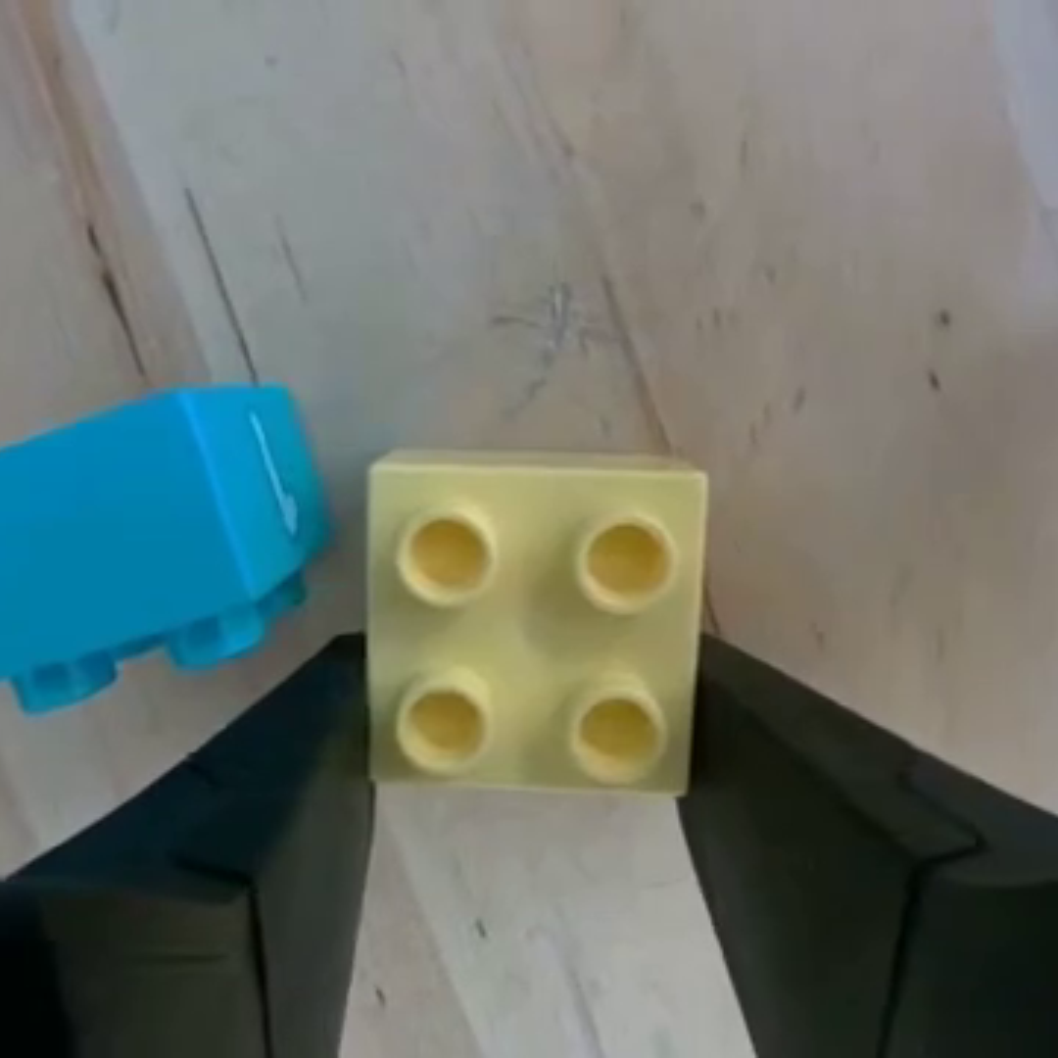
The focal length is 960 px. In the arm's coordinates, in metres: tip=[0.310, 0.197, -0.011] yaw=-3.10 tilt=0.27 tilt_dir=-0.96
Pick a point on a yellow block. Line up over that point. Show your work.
Yellow block: at (536, 615)
Where the gripper would land: (542, 688)
Gap right in the picture ≈ 0.000 m
Gap up in the picture ≈ 0.013 m
Picture right, in the arm's axes = (cos(yaw), sin(yaw)) = (cos(-3.10), sin(-3.10)) = (-0.999, -0.042)
Picture up, in the arm's axes = (-sin(yaw), cos(yaw)) = (0.042, -0.999)
Move = gap right * picture right + gap up * picture up = 0.000 * (-0.999, -0.042) + 0.013 * (0.042, -0.999) = (0.001, -0.013) m
New position = tip + move = (0.310, 0.197) + (0.001, -0.013) = (0.311, 0.184) m
Distance to move = sqrt(0.001^2 + (-0.013)^2) = 0.013 m
Lined up before moving (within 0.02 m)? 0.013 < 0.02, so yes
